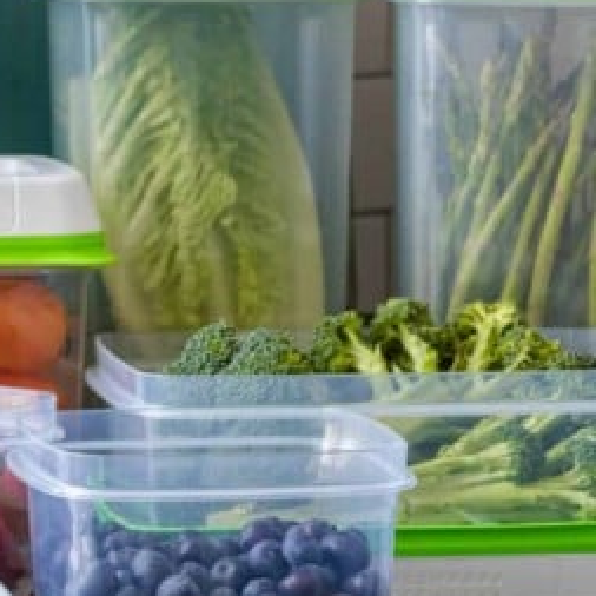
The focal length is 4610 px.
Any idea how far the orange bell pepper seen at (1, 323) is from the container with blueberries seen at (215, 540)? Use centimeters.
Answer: 25
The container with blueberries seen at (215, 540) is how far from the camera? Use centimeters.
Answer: 204
